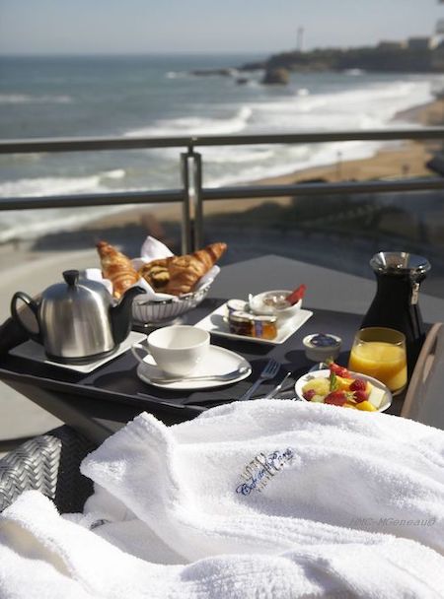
camera to the stainless steel teapot distance pls
Round it. 1.4 m
The length of the small white dish @ 84,367 is what? Round it. 0.2 m
Would you say the stainless steel teapot is wider than 0.1 m? Return a boolean. True
